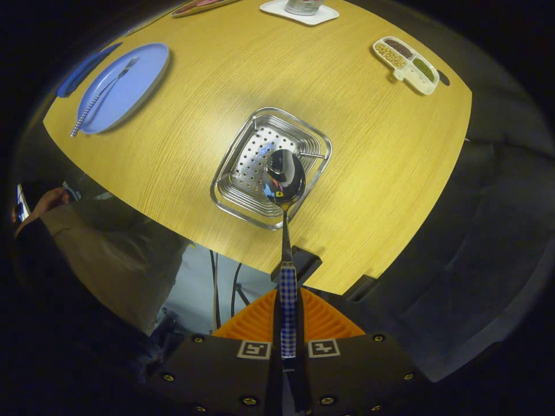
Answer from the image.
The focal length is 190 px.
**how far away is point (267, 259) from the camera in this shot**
11 inches

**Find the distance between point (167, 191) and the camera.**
9 inches

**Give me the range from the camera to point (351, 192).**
10 inches

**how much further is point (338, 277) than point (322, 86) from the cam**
4 inches

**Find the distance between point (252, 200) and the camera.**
10 inches

